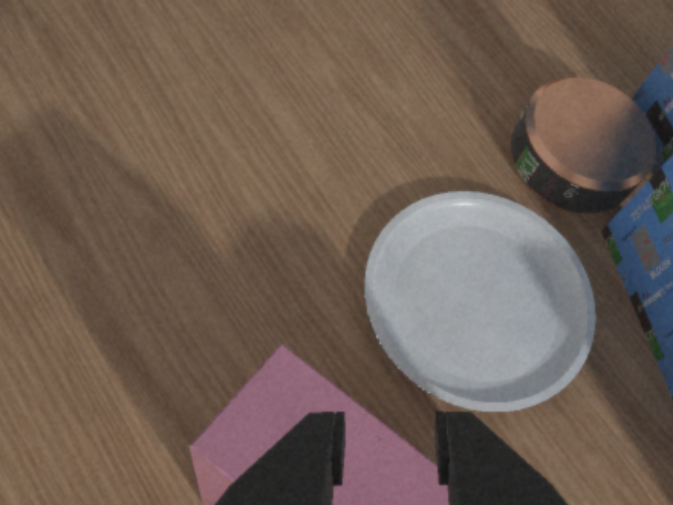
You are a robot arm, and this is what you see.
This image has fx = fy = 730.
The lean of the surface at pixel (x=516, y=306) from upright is 90 deg.
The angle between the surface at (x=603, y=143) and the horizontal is 0 deg.
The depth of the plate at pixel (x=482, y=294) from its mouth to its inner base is 0.9 centimeters.
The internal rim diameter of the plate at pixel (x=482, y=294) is 12.4 centimeters.
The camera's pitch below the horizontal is 62 deg.
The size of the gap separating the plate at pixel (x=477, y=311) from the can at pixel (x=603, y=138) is 1.8 centimeters.
